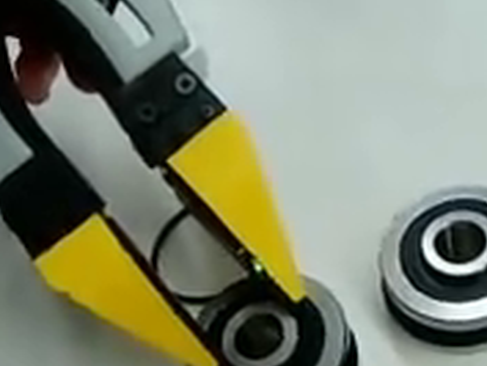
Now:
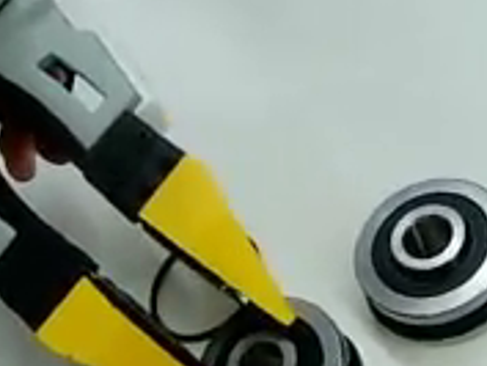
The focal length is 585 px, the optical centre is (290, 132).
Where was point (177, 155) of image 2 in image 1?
[218, 108]
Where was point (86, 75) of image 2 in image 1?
[135, 7]
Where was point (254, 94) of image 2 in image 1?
[290, 65]
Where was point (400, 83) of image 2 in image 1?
[442, 82]
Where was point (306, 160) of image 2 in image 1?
[337, 141]
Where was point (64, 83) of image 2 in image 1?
[109, 11]
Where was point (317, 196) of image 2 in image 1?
[344, 179]
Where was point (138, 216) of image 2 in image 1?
[166, 161]
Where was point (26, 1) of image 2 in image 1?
out of view
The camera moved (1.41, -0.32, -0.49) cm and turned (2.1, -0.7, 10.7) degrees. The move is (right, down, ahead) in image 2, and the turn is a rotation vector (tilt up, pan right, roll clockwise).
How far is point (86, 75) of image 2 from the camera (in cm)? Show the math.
Same point in image 1: (135, 7)
Lens distortion: too large to triangulate
Depth ≈ 15.7 cm
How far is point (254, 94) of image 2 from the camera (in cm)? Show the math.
Same point in image 1: (290, 65)
Lens distortion: small
Without the rotation = (290, 65) rotated by (-2.1, 0.7, -10.7) degrees = (287, 87)
Parallax in x = 287 − 254 = 33 px
Pixels from centre = 287 − 290 = -3 px
Depth = (focal length × move right − pixels from centre × move ahead) ÷ parallax = (585 × 1.41 − (-3) × (-0.49)) ÷ 33 = (824.85 − 1.47) ÷ 33 = 823.38 ÷ 33 = 25.0 cm
